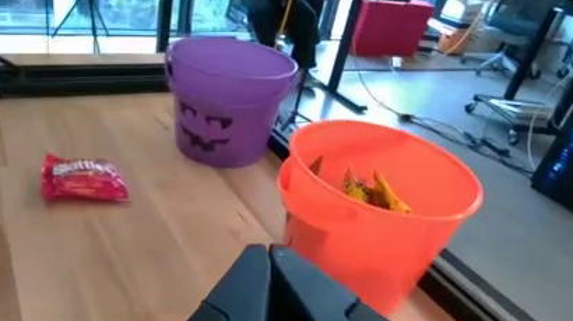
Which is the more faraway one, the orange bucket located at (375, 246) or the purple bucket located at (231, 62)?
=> the purple bucket
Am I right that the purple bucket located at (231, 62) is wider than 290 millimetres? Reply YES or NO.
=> NO
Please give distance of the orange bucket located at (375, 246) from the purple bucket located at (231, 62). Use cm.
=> about 34.2 centimetres
